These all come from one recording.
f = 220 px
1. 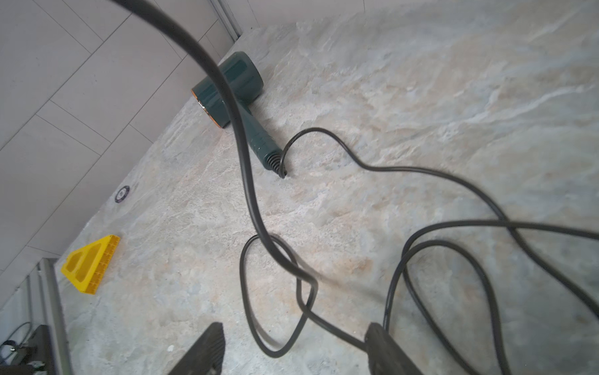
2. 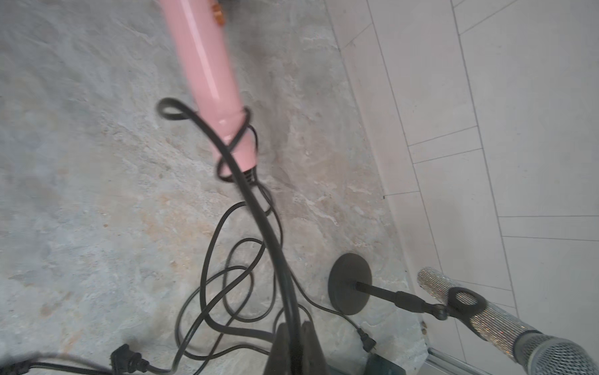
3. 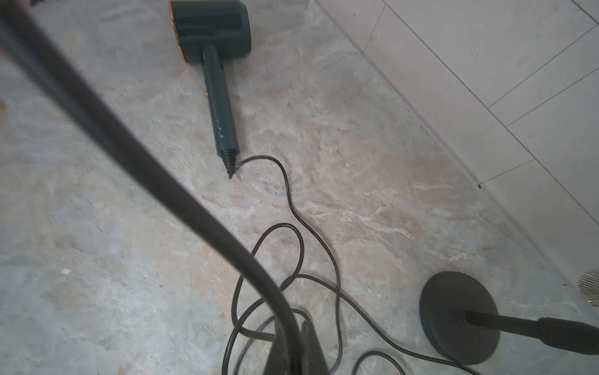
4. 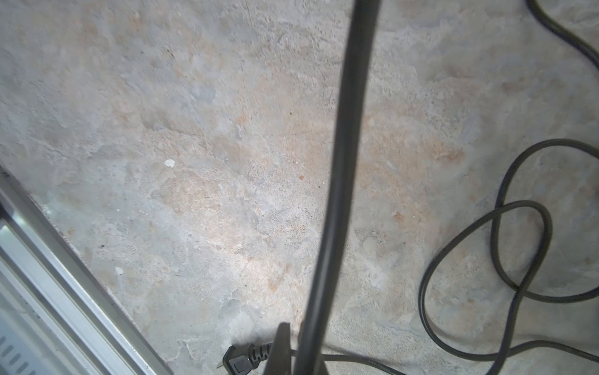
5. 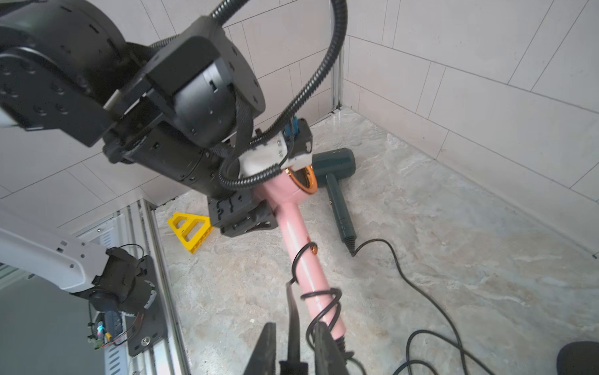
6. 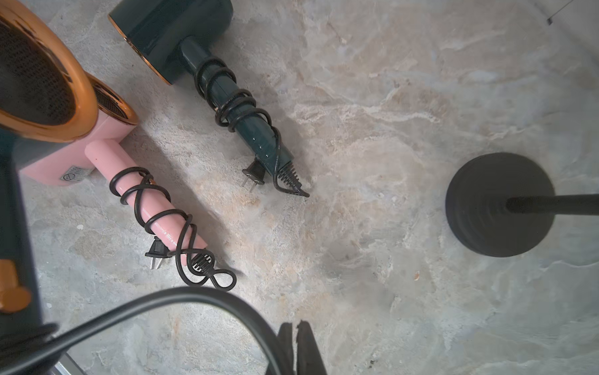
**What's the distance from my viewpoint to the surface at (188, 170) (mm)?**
296

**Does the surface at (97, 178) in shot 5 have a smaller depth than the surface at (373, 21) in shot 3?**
no

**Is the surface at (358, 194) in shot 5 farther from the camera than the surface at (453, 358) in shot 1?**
yes

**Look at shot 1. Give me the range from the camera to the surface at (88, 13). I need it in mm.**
477

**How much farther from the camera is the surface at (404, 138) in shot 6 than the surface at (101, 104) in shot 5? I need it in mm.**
131

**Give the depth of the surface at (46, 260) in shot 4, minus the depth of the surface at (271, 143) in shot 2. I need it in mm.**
-185

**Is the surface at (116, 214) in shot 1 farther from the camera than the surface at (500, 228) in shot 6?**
yes

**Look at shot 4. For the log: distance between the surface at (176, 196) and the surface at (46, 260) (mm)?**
151

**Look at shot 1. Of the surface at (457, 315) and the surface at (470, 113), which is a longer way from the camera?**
surface at (470, 113)

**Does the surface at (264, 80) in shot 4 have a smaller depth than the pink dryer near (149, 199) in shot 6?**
yes

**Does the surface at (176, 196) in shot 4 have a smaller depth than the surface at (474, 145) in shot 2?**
yes

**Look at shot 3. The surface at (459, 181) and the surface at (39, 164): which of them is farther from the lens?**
surface at (459, 181)

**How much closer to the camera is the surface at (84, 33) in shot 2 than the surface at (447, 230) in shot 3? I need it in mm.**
98

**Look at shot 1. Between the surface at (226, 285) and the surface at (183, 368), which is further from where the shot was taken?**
surface at (226, 285)

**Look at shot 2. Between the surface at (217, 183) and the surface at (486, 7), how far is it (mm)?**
459

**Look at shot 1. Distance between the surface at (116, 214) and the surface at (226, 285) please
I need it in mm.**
362

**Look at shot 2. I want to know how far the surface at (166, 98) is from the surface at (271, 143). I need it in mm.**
163

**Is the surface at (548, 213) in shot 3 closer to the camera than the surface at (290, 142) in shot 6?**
no

